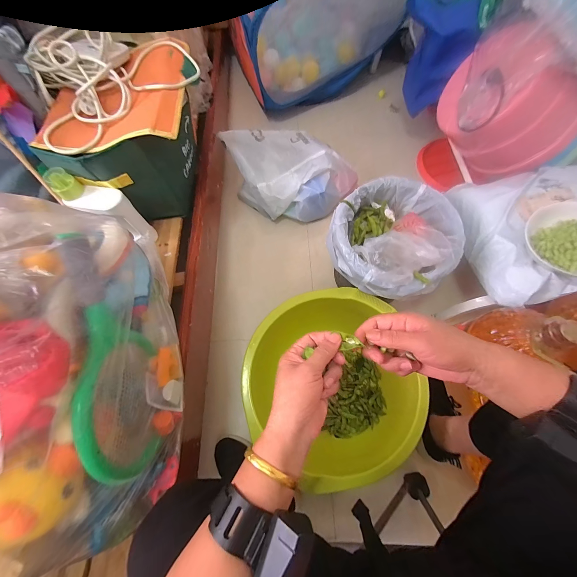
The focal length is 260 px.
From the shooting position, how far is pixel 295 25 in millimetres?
1026

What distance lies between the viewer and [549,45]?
1.675ft

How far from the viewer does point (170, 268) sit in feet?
2.074

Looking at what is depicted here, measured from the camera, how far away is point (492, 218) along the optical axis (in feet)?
2.072

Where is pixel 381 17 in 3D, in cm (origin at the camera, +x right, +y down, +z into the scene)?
(36.7, -106.3, 100.1)

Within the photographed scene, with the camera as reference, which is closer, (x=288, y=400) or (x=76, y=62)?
(x=288, y=400)

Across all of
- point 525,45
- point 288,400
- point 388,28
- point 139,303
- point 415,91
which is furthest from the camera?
point 388,28

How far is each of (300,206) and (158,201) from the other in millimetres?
422

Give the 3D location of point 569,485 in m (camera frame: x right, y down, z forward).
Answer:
(0.242, 0.170, 0.220)

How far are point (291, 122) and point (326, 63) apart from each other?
298mm

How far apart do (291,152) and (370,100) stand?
65.3 centimetres

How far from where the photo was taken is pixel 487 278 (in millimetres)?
609

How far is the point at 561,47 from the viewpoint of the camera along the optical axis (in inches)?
20.43

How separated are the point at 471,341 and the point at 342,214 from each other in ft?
1.352

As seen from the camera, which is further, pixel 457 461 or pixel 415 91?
pixel 415 91

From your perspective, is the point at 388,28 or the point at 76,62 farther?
the point at 388,28

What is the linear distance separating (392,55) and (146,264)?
1435 mm

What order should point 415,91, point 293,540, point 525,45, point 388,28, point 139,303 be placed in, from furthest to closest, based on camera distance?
point 388,28
point 415,91
point 525,45
point 139,303
point 293,540

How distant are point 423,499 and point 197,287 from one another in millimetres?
750

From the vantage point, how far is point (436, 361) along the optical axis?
260mm

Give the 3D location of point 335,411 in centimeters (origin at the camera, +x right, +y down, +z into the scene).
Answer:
(12.4, 32.8, 67.9)

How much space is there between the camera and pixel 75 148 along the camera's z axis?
1.729 feet

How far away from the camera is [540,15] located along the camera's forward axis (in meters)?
0.513
